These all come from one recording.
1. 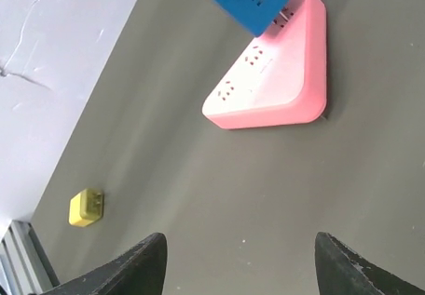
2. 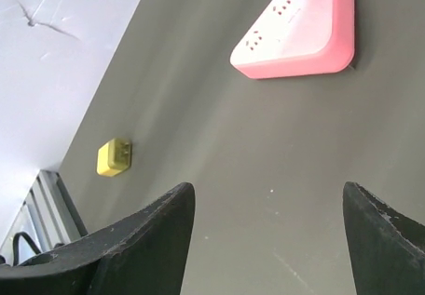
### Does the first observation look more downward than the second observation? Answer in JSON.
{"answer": "no"}

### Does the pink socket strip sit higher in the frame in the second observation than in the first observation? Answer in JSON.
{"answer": "yes"}

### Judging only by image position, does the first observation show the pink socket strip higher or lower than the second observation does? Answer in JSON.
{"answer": "lower"}

